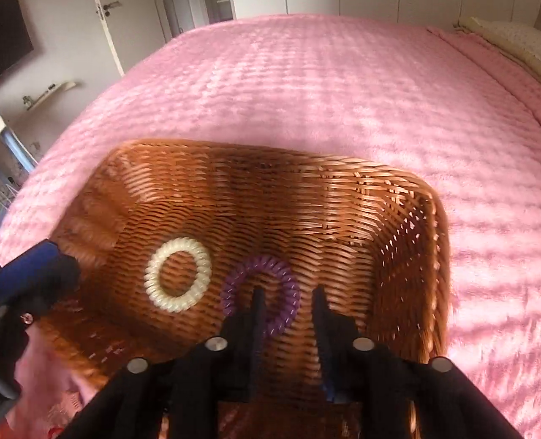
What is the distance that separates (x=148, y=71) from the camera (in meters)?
0.580

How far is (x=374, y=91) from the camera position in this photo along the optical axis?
1.132ft

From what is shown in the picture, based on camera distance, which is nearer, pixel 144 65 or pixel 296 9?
pixel 144 65

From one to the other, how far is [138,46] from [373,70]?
89.93 inches

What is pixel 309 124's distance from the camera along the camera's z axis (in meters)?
0.297

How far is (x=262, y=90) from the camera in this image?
14.59 inches

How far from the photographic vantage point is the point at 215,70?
0.463 meters

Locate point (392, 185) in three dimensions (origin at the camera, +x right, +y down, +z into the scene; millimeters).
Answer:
(81, -23, 158)

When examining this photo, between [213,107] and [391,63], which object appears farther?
[391,63]

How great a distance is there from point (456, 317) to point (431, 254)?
0.258 feet

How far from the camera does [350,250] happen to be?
0.187m

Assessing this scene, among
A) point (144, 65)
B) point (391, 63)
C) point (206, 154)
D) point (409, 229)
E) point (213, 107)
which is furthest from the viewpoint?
point (144, 65)

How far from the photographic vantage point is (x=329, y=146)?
269 millimetres

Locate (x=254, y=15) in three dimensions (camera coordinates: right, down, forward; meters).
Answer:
(-0.139, -1.423, 1.397)

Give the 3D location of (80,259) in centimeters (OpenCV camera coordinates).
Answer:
(-17.1, 3.3, 18.6)

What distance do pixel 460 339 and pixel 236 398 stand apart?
0.169 meters

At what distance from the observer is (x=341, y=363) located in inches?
2.64

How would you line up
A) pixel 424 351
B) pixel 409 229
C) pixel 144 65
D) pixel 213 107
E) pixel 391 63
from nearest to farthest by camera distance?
pixel 424 351 → pixel 409 229 → pixel 213 107 → pixel 391 63 → pixel 144 65

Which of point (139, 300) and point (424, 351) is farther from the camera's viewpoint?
point (139, 300)

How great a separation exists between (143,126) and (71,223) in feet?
0.765

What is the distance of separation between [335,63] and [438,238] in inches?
17.21

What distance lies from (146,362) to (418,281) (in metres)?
0.132

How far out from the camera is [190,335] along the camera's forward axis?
0.158 meters
